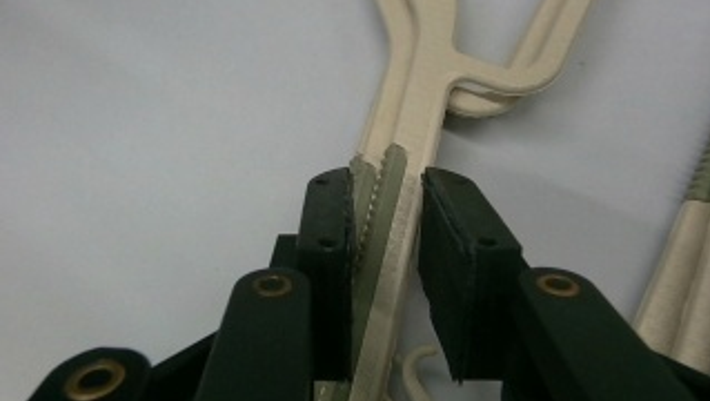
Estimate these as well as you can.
**Question:** By what amount is the spot at (506, 137) deeper than the ribbed green strip located at (381, 235)?
**Answer:** That's about 3.1 centimetres.

**Question:** Is the spot at (134, 328) further away from the camera than the spot at (92, 116)?
**Answer:** No

**Question:** camera to the spot at (168, 232) distance pls
**Answer:** Roughly 13.7 centimetres from the viewpoint.

**Question:** Which is farther out, the spot at (283, 18) or the spot at (613, 25)?
**Answer:** Looks like the spot at (283, 18).

**Question:** How far is the spot at (110, 132) from me, looking through this camera?
**Answer:** Roughly 15.2 centimetres from the viewpoint.

**Question:** Quick check: how far is the spot at (168, 232) from the ribbed green strip located at (381, 235)?
**Answer:** roughly 7.2 centimetres

